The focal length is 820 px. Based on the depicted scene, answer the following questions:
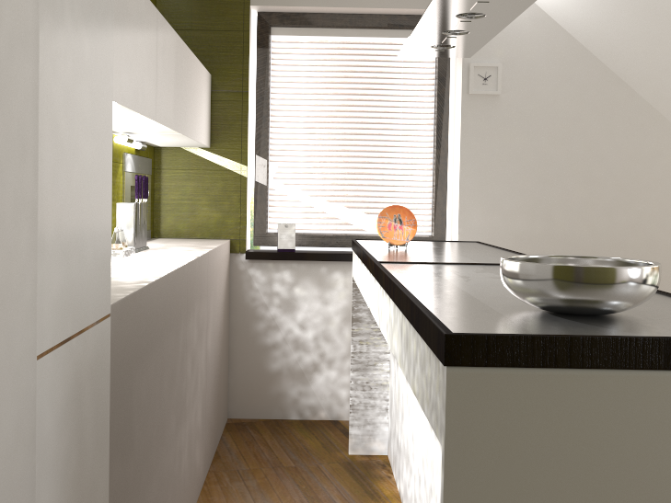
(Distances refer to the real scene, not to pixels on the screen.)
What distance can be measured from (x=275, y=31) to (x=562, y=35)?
171cm

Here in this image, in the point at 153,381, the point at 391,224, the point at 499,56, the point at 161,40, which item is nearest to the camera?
the point at 153,381

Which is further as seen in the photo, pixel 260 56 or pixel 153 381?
pixel 260 56

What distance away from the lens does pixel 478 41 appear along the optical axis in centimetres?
326

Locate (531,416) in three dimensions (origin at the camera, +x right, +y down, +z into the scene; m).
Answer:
(0.32, 0.27, 1.36)

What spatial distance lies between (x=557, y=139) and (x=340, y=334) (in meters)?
1.72

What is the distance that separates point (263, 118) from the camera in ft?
16.4

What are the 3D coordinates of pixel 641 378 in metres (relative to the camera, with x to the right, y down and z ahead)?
(0.50, 0.21, 1.36)

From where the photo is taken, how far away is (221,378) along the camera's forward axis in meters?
4.53

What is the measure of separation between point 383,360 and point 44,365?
9.75 ft

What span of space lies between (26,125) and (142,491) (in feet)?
4.60

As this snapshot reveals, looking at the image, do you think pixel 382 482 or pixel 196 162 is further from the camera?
pixel 196 162

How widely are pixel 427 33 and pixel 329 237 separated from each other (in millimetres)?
2119

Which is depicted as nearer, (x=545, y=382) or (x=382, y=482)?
(x=545, y=382)

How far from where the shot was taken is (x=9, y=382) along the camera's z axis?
1.27 m

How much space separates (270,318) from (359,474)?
1.24 meters

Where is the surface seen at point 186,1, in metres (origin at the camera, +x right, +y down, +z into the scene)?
(-0.88, -1.48, 4.77)

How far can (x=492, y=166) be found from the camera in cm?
479

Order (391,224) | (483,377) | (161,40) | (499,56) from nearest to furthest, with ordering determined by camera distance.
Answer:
(483,377), (161,40), (391,224), (499,56)

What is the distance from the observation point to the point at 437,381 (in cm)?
144

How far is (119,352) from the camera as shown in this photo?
6.72ft

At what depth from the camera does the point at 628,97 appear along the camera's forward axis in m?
4.78

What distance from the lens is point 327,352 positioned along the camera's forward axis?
4946 mm
